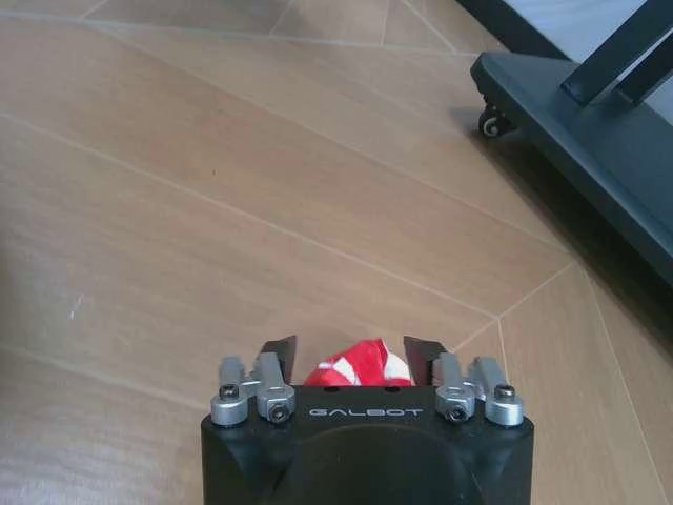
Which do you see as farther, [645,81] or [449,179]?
[645,81]

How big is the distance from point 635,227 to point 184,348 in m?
0.433

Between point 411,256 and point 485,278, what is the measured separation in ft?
0.258

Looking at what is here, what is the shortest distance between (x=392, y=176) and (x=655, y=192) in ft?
1.017

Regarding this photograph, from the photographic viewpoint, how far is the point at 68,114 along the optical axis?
0.289 metres

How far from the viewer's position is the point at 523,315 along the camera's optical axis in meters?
0.366

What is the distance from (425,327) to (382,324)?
0.038 m

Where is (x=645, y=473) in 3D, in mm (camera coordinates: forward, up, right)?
(311, -166, 239)

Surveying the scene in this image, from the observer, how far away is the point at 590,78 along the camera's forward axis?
51.6cm

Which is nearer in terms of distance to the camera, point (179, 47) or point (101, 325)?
point (101, 325)

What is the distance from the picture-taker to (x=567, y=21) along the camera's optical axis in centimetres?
79.2

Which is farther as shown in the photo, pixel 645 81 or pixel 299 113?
pixel 645 81

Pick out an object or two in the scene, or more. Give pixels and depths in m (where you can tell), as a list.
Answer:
- floor (211, 210): 0.292 m
- red-and-white crumpled scrap (357, 368)

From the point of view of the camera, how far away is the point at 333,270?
0.994ft

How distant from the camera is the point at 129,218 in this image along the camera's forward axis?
0.259 meters

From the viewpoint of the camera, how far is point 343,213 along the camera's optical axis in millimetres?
350

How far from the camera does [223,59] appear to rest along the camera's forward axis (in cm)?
41.2

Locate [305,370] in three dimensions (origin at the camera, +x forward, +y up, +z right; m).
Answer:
(0.248, -0.069, -0.015)
